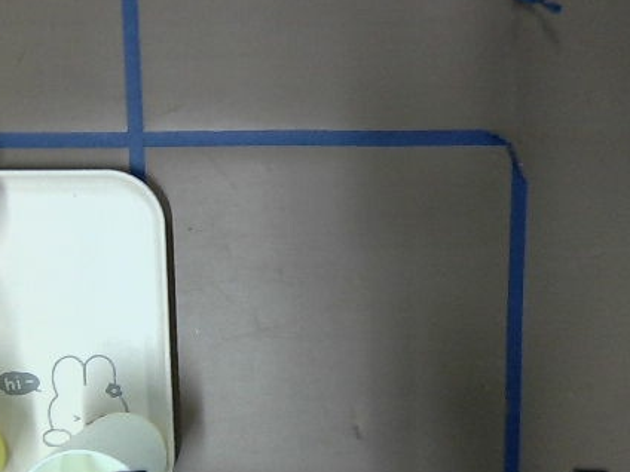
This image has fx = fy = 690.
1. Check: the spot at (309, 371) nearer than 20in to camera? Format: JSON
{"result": true}
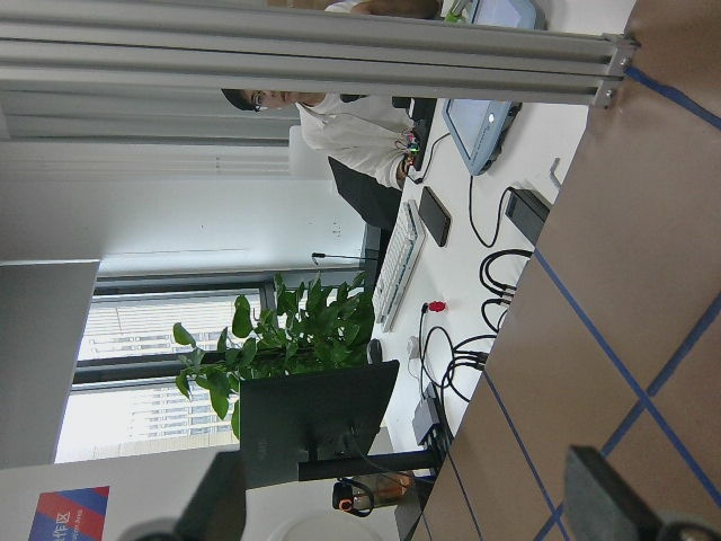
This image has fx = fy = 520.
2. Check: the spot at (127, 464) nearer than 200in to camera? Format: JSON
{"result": true}
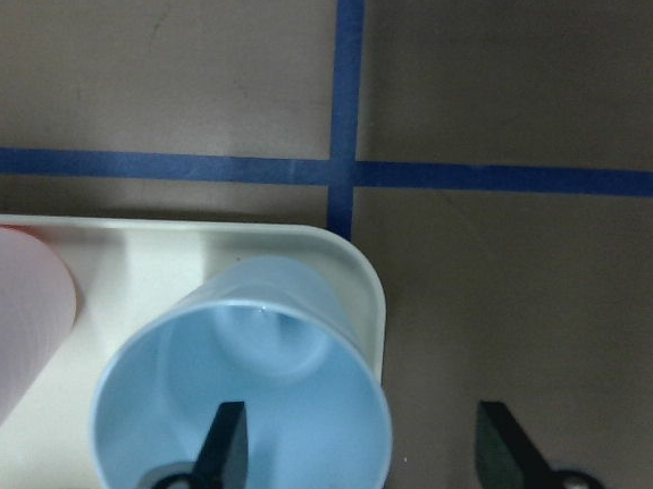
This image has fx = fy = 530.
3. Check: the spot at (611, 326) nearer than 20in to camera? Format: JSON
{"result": true}
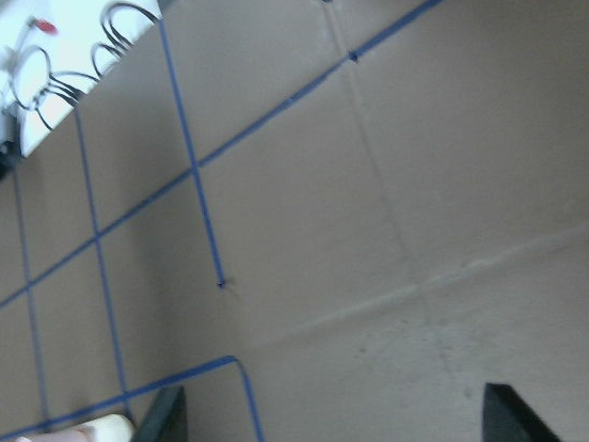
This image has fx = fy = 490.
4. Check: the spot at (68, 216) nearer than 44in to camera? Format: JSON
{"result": true}
